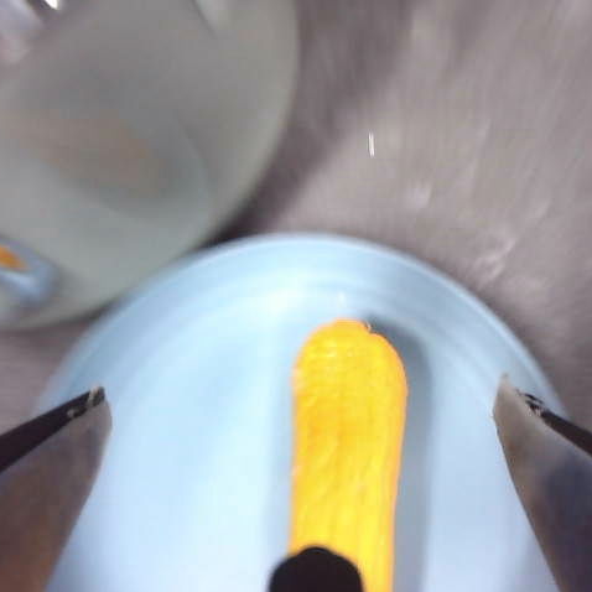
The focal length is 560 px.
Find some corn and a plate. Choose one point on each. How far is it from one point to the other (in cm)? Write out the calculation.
Corn: at (347, 432), depth ≈ 18.6 cm
Plate: at (186, 410), depth ≈ 23.5 cm
Gap across the image ≈ 6.4 cm
Depth gap = 23.5 - 18.6 = 4.9 cm
Total distance = √(gap across the image² + depth gap²) = √(6.4² + 4.9²) = 8.1 cm
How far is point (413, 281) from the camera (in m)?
0.222
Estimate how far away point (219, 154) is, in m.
0.210
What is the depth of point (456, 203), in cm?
25.1
